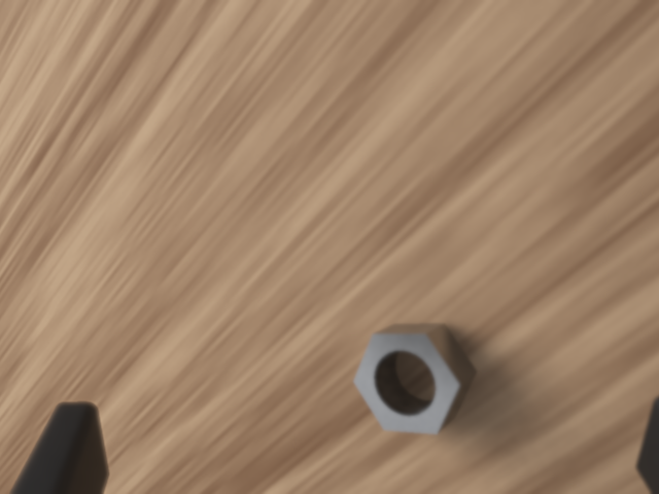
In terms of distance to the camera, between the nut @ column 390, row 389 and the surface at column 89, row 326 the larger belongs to the surface at column 89, row 326.
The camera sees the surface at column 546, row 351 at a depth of 11.1 cm.
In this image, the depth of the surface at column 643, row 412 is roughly 10.5 cm.
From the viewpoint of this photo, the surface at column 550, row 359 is 11.1 cm away.
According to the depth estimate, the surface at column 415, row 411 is 11.6 cm from the camera.
